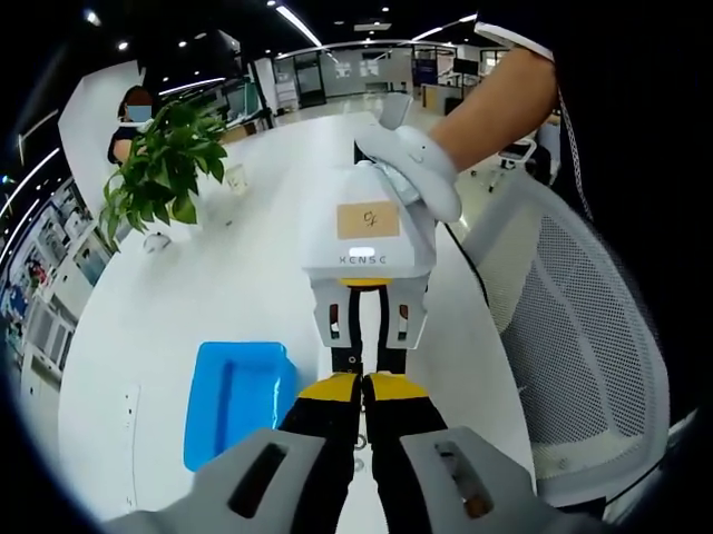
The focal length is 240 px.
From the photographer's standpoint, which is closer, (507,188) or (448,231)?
(507,188)

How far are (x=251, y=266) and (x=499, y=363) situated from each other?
0.416m

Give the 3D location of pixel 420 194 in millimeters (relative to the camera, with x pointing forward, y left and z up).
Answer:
(100, -27, 34)

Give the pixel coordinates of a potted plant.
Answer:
[160, 167]

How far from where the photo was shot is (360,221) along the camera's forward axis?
0.094 metres

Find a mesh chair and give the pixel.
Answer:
[579, 333]

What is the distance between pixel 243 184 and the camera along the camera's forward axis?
1.952 feet

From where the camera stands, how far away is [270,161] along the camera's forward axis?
780 millimetres

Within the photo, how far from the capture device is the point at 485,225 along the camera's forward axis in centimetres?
32.1

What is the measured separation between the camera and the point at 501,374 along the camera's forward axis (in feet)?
0.733

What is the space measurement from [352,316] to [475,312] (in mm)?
198

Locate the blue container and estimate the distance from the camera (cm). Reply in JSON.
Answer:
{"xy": [235, 395], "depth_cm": 23.4}

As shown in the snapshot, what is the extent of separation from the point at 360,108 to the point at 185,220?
15.373 feet

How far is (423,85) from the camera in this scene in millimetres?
3597

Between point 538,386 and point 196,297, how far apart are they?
561 millimetres

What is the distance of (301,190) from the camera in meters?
0.565

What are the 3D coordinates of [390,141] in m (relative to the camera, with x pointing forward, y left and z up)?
(0.095, -0.013, 0.057)

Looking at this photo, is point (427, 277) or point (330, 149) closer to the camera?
point (427, 277)

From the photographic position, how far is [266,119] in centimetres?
134.9

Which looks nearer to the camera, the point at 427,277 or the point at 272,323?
the point at 427,277
